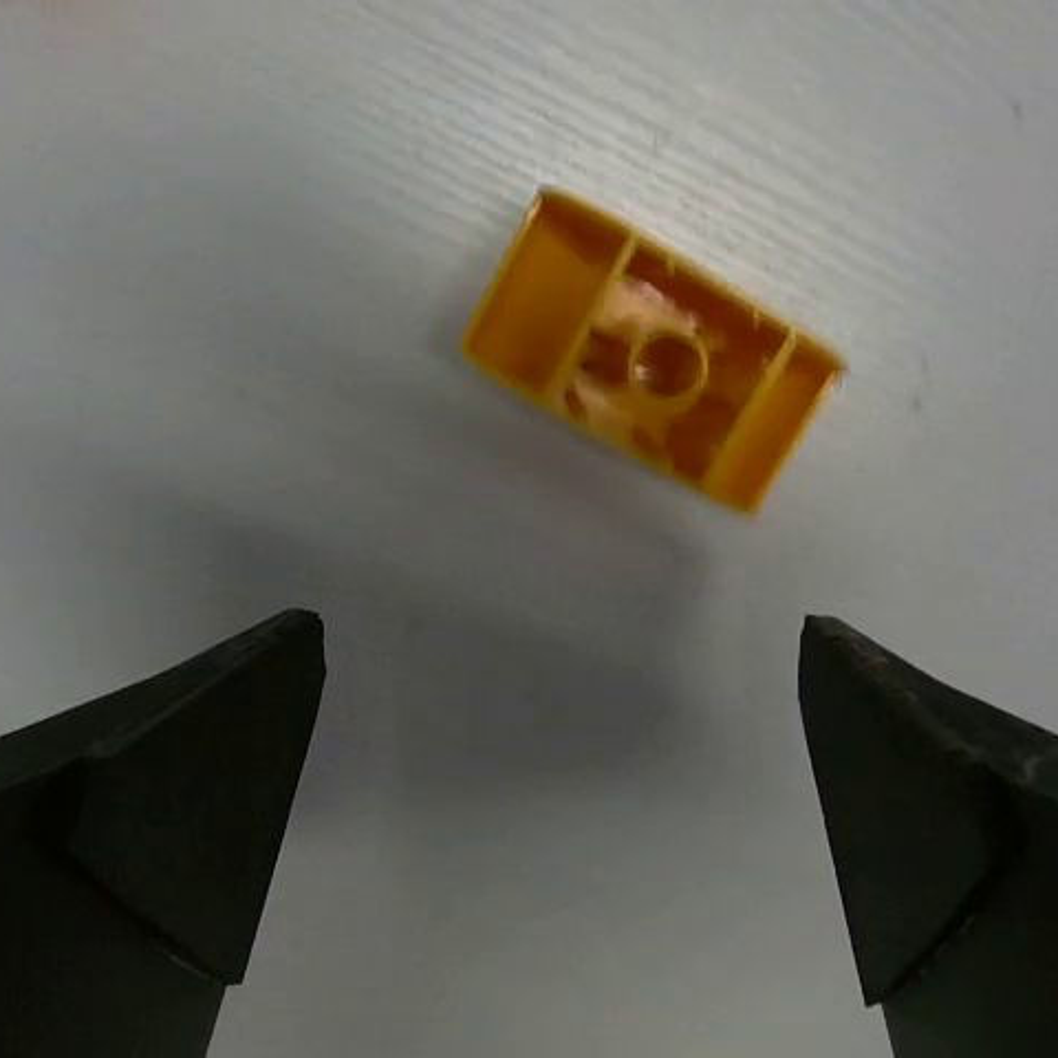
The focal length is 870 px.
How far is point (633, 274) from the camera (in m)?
0.14
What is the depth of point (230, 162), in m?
0.17
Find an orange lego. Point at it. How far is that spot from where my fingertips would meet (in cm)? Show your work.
Where the fingertips would meet: at (556, 635), depth ≈ 14.9 cm
Orange lego: at (596, 320), depth ≈ 14.0 cm
Ahead = object depth − fingertip depth = 14.0 − 14.9 = -0.9 cm
Right of the fingertips ≈ 0.7 cm
Down from the fingertips ≈ -5.2 cm
Straight-line distance = √(ahead² + right² + down²) = √((-0.9)² + 0.7² + (-5.2)²) = 5.3 cm
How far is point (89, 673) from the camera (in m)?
0.19
